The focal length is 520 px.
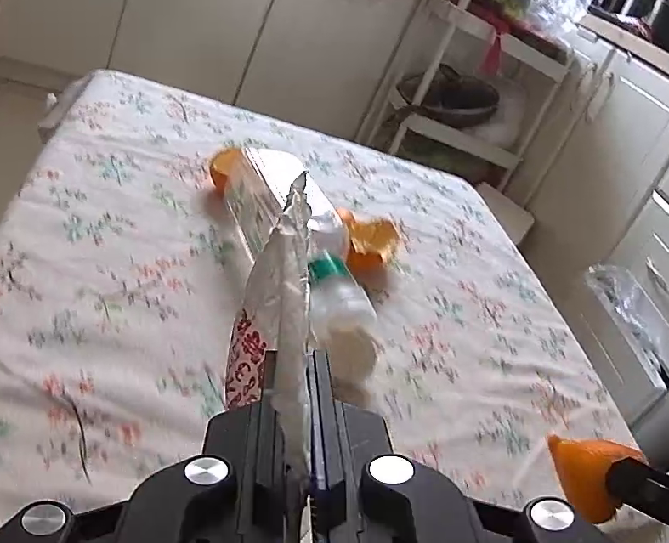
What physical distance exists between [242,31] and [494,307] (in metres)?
1.10

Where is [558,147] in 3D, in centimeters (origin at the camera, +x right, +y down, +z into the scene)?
(57.7, -30.6, 122.6)

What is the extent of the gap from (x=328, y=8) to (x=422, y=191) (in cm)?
88.6

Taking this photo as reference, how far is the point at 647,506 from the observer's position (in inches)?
6.83

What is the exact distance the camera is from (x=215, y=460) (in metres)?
0.08

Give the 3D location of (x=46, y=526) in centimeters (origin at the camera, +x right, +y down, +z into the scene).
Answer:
(-4.1, 3.9, 6.2)

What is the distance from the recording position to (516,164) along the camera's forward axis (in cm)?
134.7

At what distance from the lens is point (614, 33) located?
1064 mm

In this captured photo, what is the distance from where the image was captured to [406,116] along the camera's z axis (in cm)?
116.2

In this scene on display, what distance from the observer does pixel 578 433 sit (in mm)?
364

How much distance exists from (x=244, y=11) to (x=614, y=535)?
1334 mm

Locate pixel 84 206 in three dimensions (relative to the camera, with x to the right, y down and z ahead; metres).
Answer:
(-0.173, -0.044, 0.332)

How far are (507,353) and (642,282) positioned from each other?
0.70m

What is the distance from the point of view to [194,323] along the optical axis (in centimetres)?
30.0

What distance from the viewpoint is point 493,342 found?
0.42m

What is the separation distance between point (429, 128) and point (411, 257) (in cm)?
84.9

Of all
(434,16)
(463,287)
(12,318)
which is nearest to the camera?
(12,318)

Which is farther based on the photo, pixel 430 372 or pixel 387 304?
pixel 387 304

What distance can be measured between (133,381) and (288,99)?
50.25 inches

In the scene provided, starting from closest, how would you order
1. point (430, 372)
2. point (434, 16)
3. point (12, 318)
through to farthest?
point (12, 318) → point (430, 372) → point (434, 16)

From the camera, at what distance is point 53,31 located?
115.4 cm

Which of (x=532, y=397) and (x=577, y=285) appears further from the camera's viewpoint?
(x=577, y=285)

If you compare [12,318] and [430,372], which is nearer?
[12,318]
